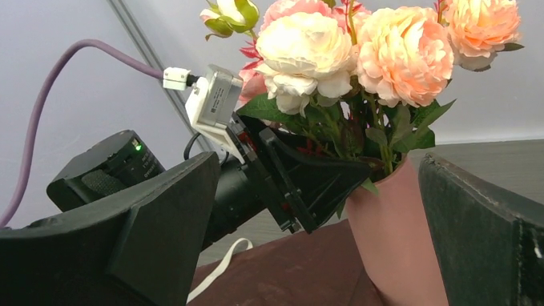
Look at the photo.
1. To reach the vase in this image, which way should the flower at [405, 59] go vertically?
down
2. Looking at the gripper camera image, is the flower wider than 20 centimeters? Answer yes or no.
no
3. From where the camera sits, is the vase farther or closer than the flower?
farther
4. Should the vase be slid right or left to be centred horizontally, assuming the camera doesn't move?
left
